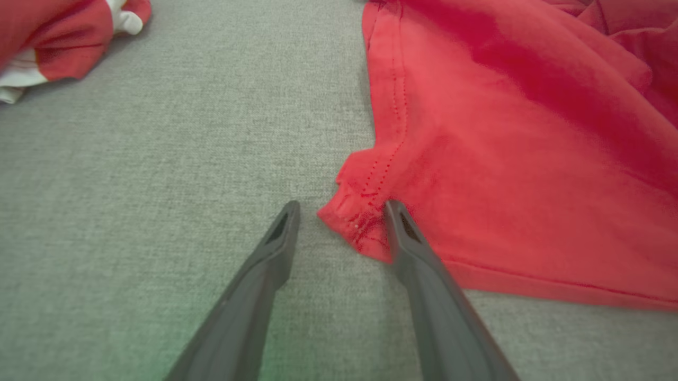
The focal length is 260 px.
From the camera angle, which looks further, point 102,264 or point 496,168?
point 496,168

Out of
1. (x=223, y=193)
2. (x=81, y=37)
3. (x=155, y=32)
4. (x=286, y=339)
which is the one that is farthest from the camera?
(x=155, y=32)

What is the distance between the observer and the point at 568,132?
133 millimetres

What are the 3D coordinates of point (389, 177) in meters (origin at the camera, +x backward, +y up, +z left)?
(-0.110, 0.011, -0.021)

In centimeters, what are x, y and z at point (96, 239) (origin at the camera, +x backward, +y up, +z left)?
(-9.1, -1.4, 9.2)

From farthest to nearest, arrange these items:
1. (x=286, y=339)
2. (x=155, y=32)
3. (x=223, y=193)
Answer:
(x=155, y=32)
(x=223, y=193)
(x=286, y=339)

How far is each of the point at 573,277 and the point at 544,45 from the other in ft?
0.411

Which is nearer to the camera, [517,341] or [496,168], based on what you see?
[517,341]

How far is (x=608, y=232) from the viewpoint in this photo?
0.108 m

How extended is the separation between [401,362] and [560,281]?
0.072m

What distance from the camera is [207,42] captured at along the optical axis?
16.4cm

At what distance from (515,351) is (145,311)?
0.127 m

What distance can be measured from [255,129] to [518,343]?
139mm

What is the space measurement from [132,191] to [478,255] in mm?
143

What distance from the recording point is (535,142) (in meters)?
0.129

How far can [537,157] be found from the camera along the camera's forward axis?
12.5 centimetres

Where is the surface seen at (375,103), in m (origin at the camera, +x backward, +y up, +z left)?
(-0.136, 0.053, -0.019)

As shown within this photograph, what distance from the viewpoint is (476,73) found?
156 millimetres

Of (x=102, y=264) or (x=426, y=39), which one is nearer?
(x=102, y=264)

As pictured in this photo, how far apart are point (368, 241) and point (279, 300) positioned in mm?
39

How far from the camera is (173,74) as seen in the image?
0.141 metres

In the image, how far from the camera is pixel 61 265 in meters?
0.086

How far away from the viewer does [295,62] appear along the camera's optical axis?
0.510 ft
